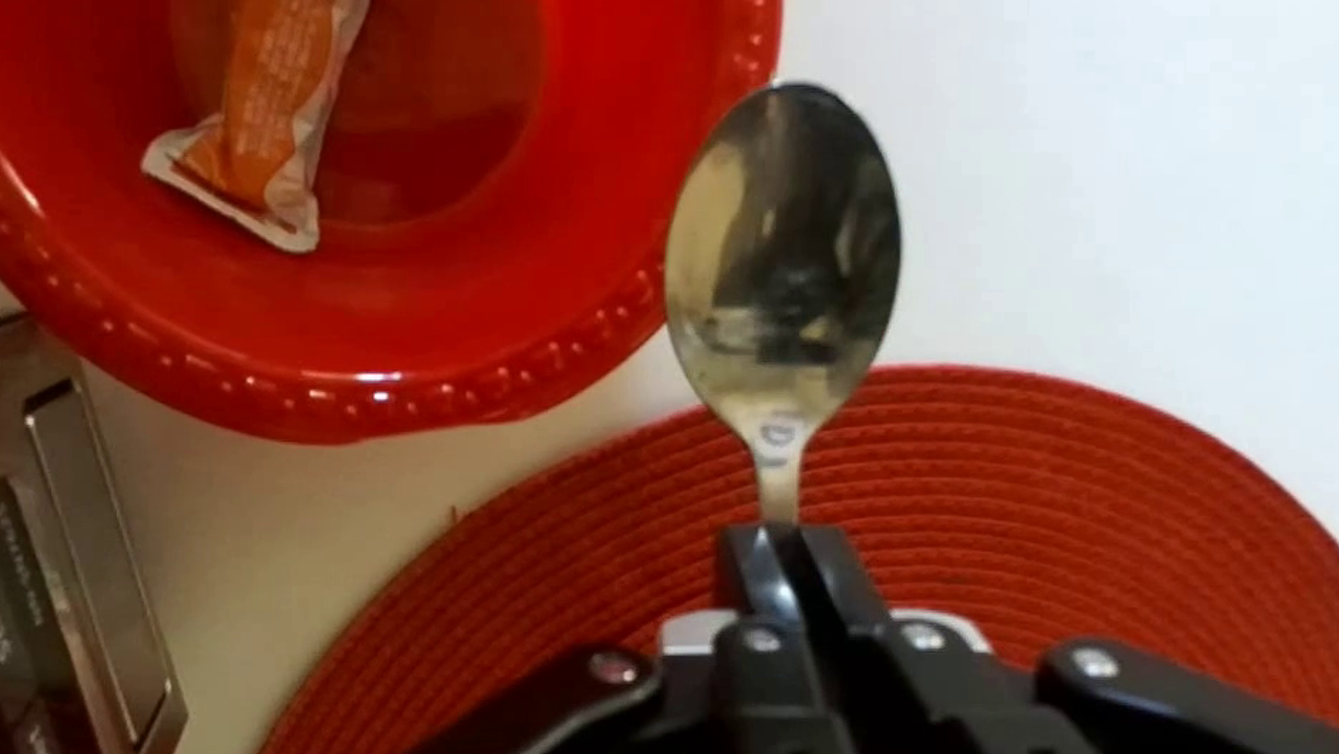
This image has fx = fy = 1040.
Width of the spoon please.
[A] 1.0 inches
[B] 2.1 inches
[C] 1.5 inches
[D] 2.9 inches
[C]
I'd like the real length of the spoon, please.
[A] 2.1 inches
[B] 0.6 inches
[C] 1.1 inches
[A]
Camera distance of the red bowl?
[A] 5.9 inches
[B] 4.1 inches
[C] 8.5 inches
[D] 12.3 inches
[C]
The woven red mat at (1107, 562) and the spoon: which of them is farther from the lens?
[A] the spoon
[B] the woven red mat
[B]
